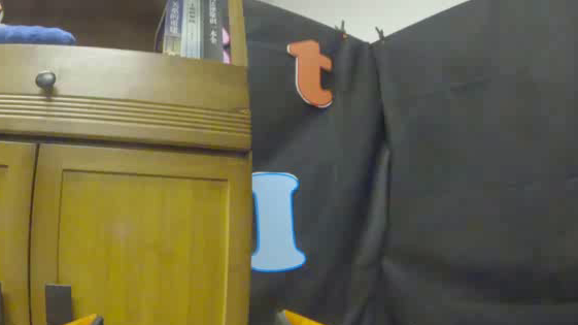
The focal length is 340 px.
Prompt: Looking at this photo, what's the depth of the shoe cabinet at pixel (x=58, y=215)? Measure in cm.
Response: 31.2 centimeters

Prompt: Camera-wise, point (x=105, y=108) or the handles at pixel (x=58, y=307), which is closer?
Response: The handles at pixel (x=58, y=307)

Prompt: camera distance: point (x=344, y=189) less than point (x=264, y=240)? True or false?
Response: False

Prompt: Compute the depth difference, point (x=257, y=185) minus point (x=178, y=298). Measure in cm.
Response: 53.9 centimeters

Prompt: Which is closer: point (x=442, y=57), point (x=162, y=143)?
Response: Point (x=162, y=143)

